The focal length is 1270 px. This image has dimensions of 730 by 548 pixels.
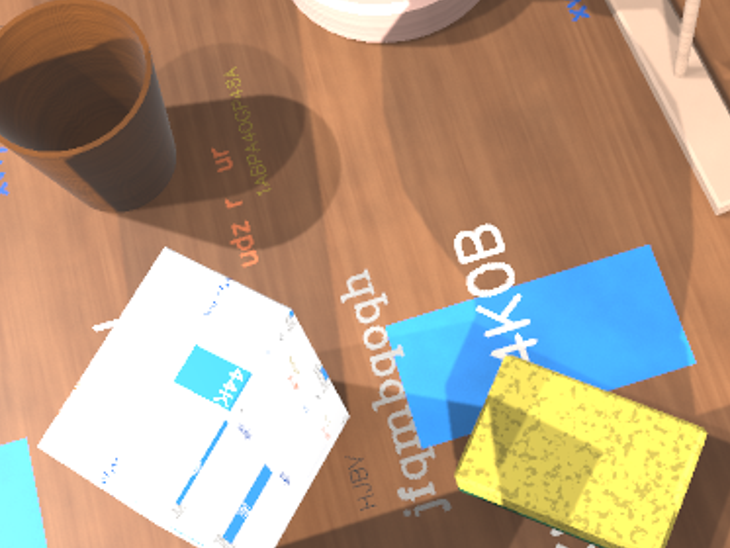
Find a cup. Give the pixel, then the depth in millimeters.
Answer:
(79,98), 701 millimeters

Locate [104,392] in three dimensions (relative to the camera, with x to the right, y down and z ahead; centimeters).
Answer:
(-10.0, 4.6, 49.2)

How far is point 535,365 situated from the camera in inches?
23.97

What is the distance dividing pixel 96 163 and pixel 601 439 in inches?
10.95

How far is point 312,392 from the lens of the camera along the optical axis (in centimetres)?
56.6

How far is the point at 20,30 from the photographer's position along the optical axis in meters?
0.649

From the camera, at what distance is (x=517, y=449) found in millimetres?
593

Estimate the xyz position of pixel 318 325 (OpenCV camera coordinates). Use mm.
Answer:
(-24, 27, 661)

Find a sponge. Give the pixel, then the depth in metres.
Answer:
(580, 460), 0.587 metres

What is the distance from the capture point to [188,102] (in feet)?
2.366

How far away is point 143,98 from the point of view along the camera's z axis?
24.33 inches

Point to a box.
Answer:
(202, 411)

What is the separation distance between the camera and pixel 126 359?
0.496 meters

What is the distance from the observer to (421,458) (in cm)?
62.6
